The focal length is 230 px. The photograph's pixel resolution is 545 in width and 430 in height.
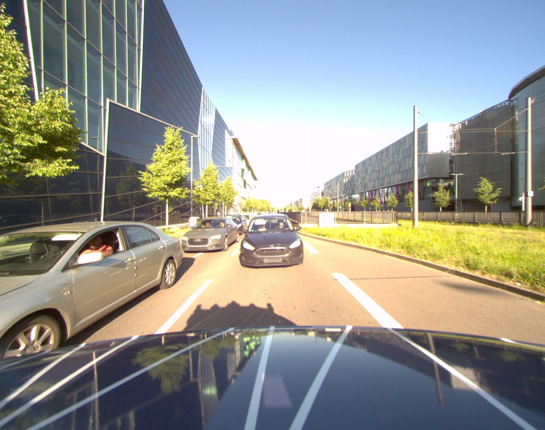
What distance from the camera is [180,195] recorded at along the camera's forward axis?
15514mm

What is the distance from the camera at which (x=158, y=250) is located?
464 cm

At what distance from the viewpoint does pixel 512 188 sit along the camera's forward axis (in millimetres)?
45733

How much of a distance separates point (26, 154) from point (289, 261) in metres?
8.04

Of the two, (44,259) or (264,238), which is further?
(264,238)

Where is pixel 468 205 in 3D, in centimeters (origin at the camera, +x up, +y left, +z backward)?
(235, -4884, -5656)

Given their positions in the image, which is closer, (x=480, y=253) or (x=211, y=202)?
(x=480, y=253)

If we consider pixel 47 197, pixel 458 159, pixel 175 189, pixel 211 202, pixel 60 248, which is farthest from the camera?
pixel 458 159

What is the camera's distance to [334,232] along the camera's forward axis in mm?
14273

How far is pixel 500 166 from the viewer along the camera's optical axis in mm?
45421

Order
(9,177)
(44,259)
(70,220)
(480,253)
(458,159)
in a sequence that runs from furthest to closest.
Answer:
(458,159)
(70,220)
(480,253)
(9,177)
(44,259)

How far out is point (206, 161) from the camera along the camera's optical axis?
39.7 metres

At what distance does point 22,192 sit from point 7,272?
11171 mm

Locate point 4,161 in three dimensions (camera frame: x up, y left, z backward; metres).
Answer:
(1.50, 7.44, -6.31)

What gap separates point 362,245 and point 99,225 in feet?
54.2

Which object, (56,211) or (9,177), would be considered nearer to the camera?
(9,177)

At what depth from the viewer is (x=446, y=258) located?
6758mm

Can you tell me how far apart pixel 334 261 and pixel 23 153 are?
10264 millimetres

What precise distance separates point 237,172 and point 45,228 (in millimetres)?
63372

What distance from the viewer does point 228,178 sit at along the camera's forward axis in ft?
119

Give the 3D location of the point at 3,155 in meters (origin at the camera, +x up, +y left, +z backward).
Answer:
(1.63, 7.31, -6.18)

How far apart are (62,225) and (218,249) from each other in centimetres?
1051

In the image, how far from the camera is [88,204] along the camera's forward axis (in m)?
14.5
